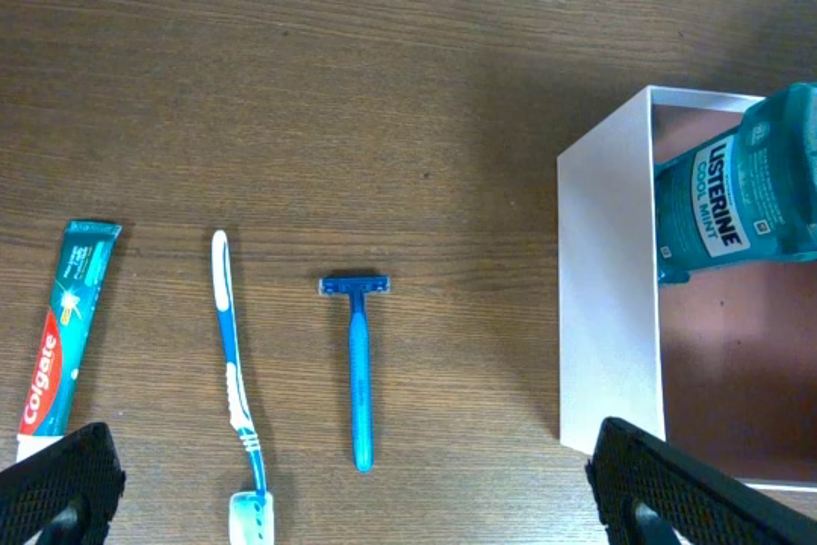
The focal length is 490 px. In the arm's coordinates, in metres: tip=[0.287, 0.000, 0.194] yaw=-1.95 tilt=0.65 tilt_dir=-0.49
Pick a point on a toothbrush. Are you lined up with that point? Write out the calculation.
Toothbrush: pixel (253, 504)
Spot straight below the gripper: (329, 394)
Error right in the image ≈ -0.041 m
Error up in the image ≈ -0.060 m
Image right, in the arm's axes = (cos(yaw), sin(yaw)) = (cos(-1.95), sin(-1.95)) = (-0.370, -0.929)
Image up, in the arm's axes = (-sin(yaw), cos(yaw)) = (0.929, -0.370)
Move = error right × image right + error up × image up = -0.041 × (-0.370, -0.929) + (-0.060) × (0.929, -0.370) = (-0.041, 0.060) m
New position = tip + move = (0.287, 0.000) + (-0.041, 0.060) = (0.246, 0.060) m
Length of the move = √((-0.041)² + 0.060²) = 0.073 m
Lined up (within 0.02 m)? 0.073 ≥ 0.02, so no
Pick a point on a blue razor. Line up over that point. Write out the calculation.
Blue razor: pixel (353, 286)
Spot straight below the gripper: (329, 394)
Error right in the image ≈ 0.013 m
Error up in the image ≈ 0.063 m
Image right, in the arm's axes = (cos(yaw), sin(yaw)) = (cos(-1.95), sin(-1.95)) = (-0.370, -0.929)
Image up, in the arm's axes = (-sin(yaw), cos(yaw)) = (0.929, -0.370)
Move = error right × image right + error up × image up = 0.013 × (-0.370, -0.929) + 0.063 × (0.929, -0.370) = (0.054, -0.035) m
New position = tip + move = (0.287, 0.000) + (0.054, -0.035) = (0.341, -0.035) m
Length of the move = √(0.054² + (-0.035)²) = 0.064 m
Lined up to begin with (within 0.02 m)? 0.064 ≥ 0.02, so no
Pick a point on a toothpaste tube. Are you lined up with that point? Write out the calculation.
Toothpaste tube: pixel (88, 235)
Spot straight below the gripper: (329, 394)
Error right in the image ≈ -0.145 m
Error up in the image ≈ 0.090 m
Image right, in the arm's axes = (cos(yaw), sin(yaw)) = (cos(-1.95), sin(-1.95)) = (-0.370, -0.929)
Image up, in the arm's axes = (-sin(yaw), cos(yaw)) = (0.929, -0.370)
Move = error right × image right + error up × image up = -0.145 × (-0.370, -0.929) + 0.090 × (0.929, -0.370) = (0.137, 0.101) m
New position = tip + move = (0.287, 0.000) + (0.137, 0.101) = (0.424, 0.101) m
Length of the move = √(0.137² + 0.101²) = 0.170 m
Lined up (within 0.02 m)? 0.170 ≥ 0.02, so no
